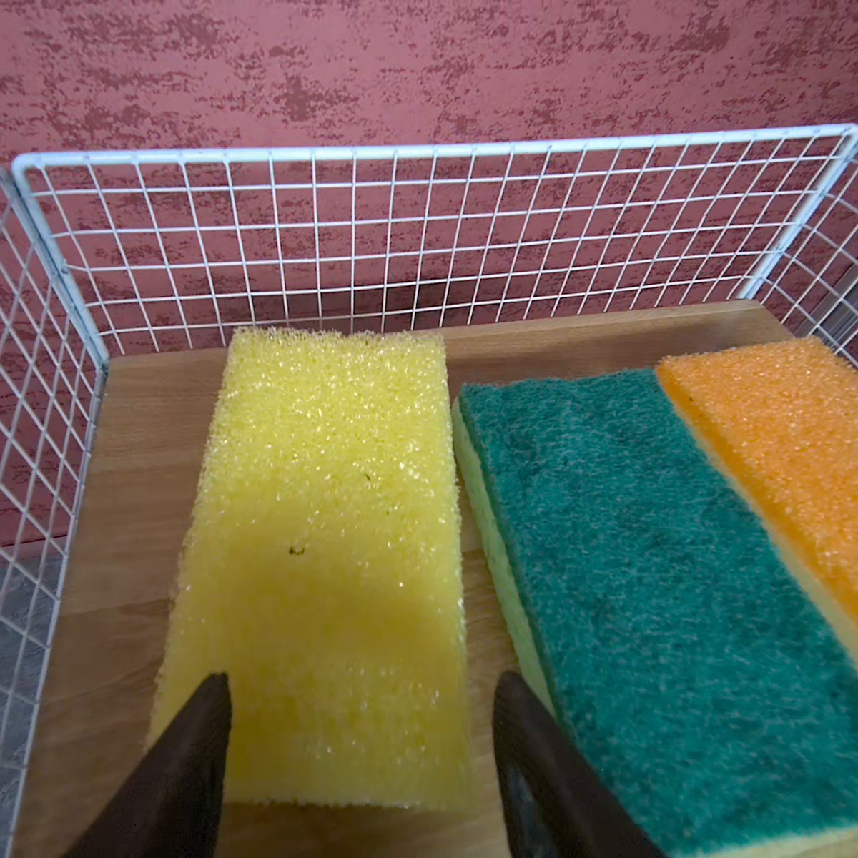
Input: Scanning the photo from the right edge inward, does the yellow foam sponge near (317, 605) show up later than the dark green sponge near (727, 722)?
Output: yes
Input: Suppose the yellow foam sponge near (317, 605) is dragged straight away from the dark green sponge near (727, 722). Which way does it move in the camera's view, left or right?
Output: left
